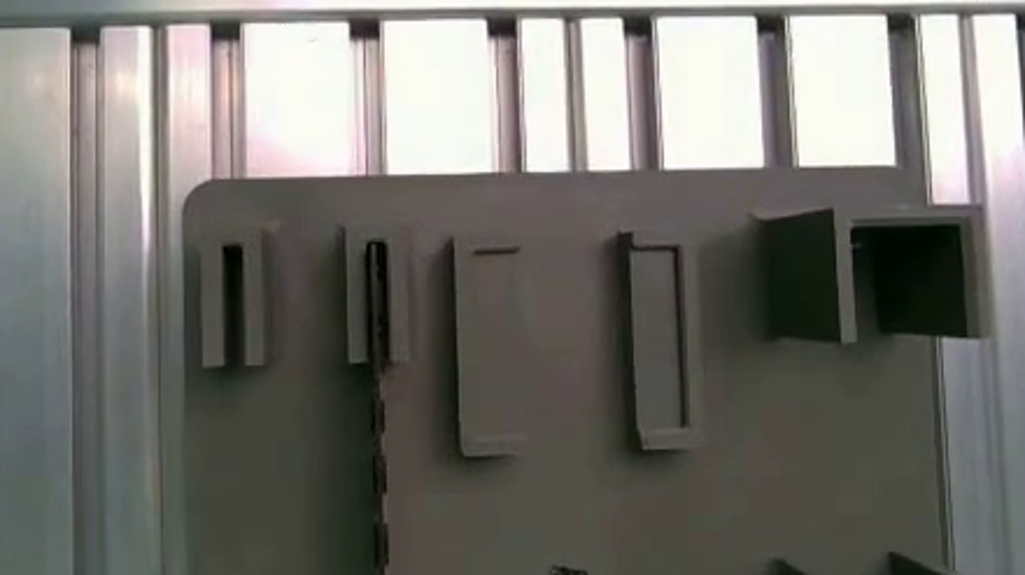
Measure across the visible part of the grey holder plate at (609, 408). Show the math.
Actual span ≈ 20.8 cm
Edge pixels: (189, 482), (937, 465)
Apparent span = √((937 − 189)² + (482 − 465)²) = 748 px
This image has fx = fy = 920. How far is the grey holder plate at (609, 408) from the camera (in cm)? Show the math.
Distance from the camera = focal length × actual span ÷ apparent span = 920 × 20.8 ÷ 748 = 25.6 cm
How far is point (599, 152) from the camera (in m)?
0.264
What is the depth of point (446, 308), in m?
0.251
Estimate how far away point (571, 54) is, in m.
0.268
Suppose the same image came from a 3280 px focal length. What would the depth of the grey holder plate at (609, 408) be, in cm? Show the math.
Distance from the camera = focal length × actual span ÷ apparent span = 3280 × 20.8 ÷ 748 = 91.2 cm
